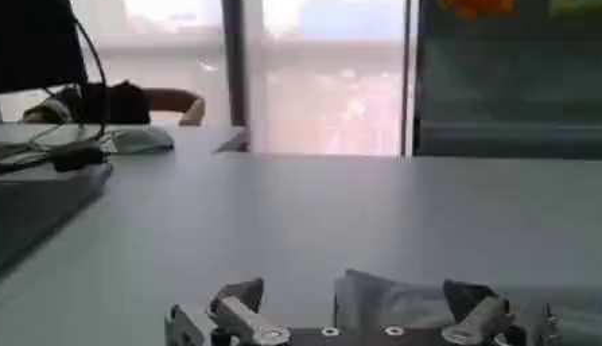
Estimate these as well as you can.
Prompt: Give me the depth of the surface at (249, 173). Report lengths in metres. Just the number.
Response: 0.627

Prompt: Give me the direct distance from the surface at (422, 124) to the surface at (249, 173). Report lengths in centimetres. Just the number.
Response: 69.0

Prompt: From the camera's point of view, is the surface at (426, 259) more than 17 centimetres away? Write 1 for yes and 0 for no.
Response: 1

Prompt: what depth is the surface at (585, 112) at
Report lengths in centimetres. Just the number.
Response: 124.7

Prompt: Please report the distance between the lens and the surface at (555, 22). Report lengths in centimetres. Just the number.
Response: 136.4

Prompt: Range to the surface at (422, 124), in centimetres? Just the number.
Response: 117.6

